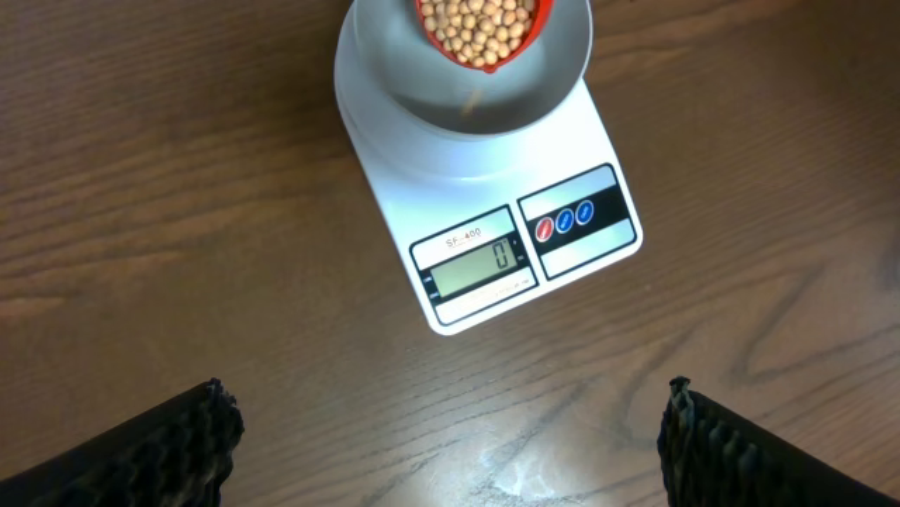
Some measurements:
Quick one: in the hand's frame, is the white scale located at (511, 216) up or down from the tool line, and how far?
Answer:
Go 3cm down.
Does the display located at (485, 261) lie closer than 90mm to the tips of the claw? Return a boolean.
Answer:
False
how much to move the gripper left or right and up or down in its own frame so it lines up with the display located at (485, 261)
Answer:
It's 2cm right and 6cm down.
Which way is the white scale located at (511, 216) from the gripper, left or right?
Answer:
Looks like right.
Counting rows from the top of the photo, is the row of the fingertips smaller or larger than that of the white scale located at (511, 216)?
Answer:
The row number is larger for the fingertips.
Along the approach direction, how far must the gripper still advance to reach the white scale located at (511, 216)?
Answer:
That'd be 20cm.
